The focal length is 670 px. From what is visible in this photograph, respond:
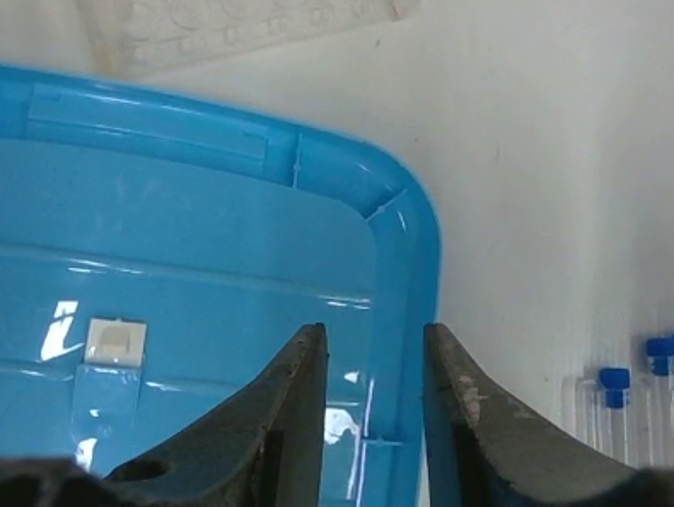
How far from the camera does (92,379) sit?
0.811ft

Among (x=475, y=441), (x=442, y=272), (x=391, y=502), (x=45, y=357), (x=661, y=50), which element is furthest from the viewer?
(x=661, y=50)

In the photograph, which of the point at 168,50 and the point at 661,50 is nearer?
the point at 168,50

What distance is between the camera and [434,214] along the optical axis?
0.886ft

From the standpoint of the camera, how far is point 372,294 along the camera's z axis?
27.4 cm

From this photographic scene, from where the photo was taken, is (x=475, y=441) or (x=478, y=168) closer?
(x=475, y=441)

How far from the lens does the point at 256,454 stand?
0.264ft

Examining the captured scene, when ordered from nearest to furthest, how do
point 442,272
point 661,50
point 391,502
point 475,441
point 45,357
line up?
point 475,441 < point 45,357 < point 391,502 < point 442,272 < point 661,50

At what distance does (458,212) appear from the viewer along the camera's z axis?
0.292 meters

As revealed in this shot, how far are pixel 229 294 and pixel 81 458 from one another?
0.078 m

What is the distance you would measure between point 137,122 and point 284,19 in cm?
7.7

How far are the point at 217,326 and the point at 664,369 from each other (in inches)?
7.91

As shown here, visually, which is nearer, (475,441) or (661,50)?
(475,441)

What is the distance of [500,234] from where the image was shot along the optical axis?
0.295m

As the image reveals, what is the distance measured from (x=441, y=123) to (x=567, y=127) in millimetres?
64

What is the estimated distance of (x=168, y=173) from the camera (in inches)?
10.27

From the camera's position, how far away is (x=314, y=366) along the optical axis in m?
0.120

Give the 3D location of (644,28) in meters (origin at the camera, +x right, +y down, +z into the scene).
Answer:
(0.154, -0.113, 0.323)

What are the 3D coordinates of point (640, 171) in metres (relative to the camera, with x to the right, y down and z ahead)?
(0.147, -0.040, 0.313)

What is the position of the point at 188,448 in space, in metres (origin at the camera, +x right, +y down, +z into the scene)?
(-0.018, 0.024, 0.084)

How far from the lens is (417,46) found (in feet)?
0.974

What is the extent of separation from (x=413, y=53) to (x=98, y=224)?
0.499 feet

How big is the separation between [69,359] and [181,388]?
0.135 feet
